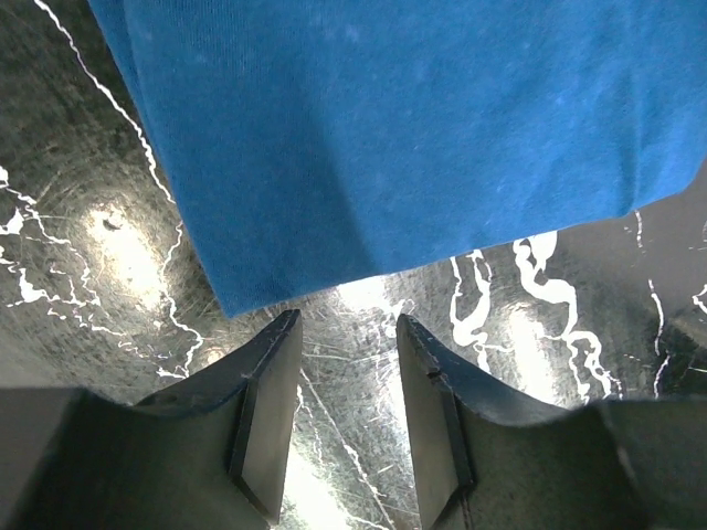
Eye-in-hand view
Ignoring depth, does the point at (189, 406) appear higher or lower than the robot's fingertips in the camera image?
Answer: Lower
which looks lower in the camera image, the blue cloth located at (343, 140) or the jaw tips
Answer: The jaw tips
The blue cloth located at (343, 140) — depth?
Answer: Around 14.5 cm
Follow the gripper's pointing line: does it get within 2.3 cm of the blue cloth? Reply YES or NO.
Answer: NO
